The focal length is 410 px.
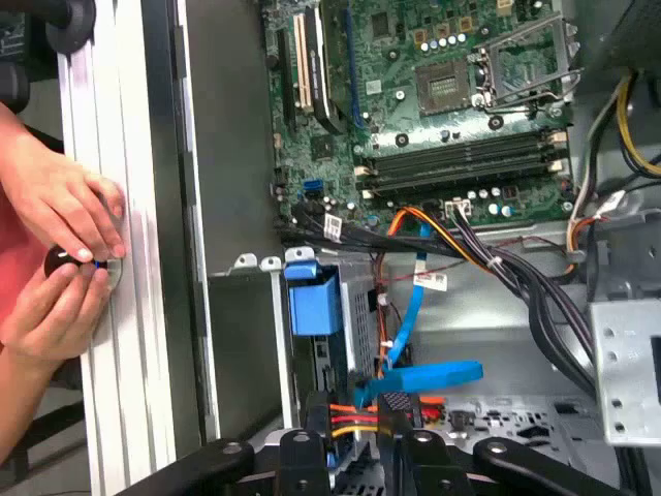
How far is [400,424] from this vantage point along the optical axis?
12.6cm

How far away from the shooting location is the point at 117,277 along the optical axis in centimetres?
43.4

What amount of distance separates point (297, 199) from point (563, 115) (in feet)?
0.732

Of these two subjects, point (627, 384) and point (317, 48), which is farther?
point (317, 48)

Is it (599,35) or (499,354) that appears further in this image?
(499,354)

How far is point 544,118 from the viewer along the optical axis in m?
0.315

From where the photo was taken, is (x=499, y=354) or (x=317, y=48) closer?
(x=317, y=48)

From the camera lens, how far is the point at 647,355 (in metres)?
0.176

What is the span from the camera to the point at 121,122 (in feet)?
1.431

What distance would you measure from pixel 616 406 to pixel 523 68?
0.254 metres

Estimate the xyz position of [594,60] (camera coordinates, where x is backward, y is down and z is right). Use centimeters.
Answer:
(-27.9, -13.2, 18.4)

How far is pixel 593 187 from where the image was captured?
304 millimetres

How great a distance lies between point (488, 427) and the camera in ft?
0.927

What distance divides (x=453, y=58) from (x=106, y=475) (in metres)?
0.536

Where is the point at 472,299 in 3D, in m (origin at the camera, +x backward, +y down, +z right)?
(-0.348, 0.040, 0.123)

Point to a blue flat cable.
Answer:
[413,377]

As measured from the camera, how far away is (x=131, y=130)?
1.421 feet

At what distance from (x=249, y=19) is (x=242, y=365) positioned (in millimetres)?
303
